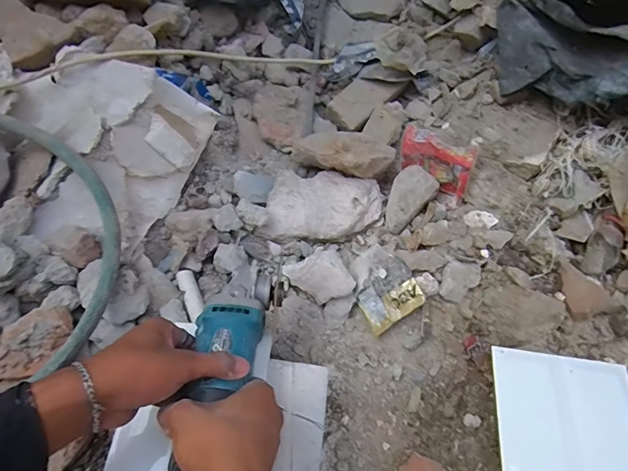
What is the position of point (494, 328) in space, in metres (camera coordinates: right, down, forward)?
(0.226, 0.117, 0.507)

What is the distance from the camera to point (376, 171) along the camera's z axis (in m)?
0.567

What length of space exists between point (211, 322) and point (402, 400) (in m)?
0.267

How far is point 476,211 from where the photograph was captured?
53.9 cm

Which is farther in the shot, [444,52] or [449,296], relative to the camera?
[444,52]

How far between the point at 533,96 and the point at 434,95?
0.142 metres

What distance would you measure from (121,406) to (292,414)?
18.5 cm

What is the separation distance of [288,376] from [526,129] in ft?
1.499

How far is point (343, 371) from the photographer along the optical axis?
0.532 metres

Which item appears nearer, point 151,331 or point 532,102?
point 151,331

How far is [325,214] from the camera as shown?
0.574 metres

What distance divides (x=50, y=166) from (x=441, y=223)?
1.692 ft

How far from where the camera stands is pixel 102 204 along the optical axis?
0.484 m

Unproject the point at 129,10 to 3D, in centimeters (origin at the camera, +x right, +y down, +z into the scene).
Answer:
(-27.5, -33.6, 60.5)

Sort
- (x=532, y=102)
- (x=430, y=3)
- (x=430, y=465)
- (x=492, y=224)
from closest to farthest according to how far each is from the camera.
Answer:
1. (x=430, y=465)
2. (x=492, y=224)
3. (x=532, y=102)
4. (x=430, y=3)

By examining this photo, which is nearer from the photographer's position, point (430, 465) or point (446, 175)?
point (430, 465)

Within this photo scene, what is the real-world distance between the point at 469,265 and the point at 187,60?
533mm

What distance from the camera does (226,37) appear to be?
2.245ft

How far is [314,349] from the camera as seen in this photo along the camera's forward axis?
538 mm

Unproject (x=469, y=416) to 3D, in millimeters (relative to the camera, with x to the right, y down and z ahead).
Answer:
(188, 220, 493)

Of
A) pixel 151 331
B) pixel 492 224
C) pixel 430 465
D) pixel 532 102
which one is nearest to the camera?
pixel 151 331

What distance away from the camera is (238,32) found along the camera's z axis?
27.42 inches

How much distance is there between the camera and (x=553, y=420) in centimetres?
43.3
